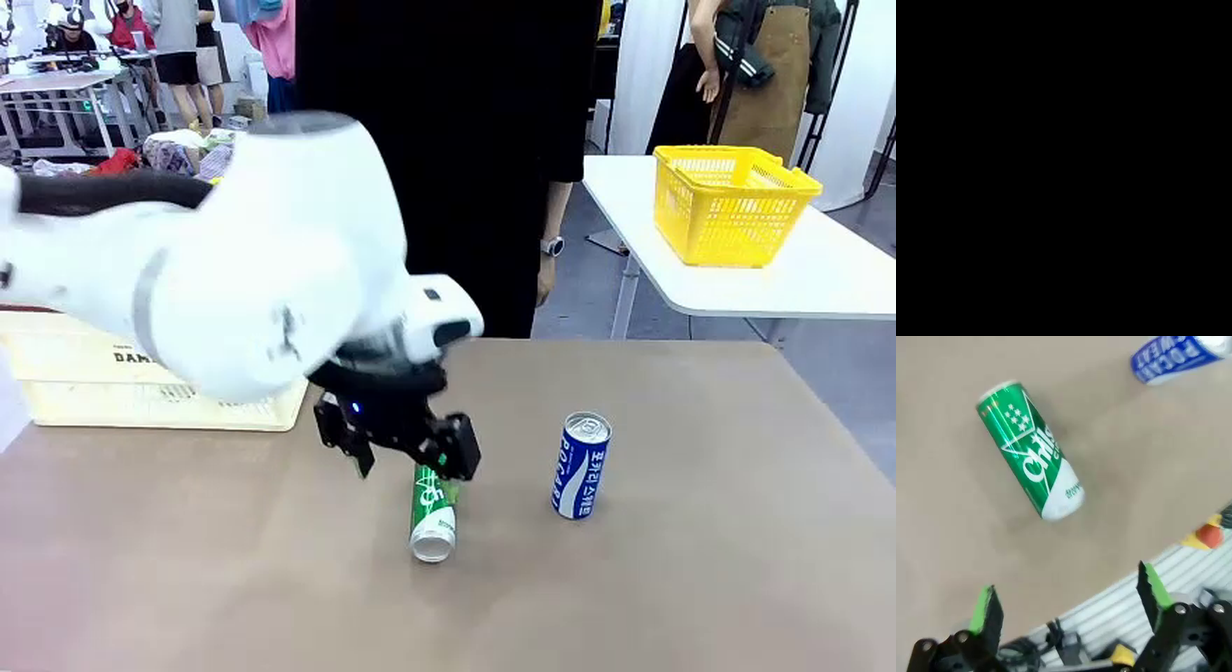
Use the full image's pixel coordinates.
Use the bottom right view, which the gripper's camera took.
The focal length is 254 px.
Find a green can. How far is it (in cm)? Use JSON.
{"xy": [1030, 462], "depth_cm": 22.3}
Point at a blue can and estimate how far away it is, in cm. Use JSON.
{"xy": [1181, 351], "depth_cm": 16.5}
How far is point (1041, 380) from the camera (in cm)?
25.5
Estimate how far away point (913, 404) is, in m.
0.245
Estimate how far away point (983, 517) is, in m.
0.280
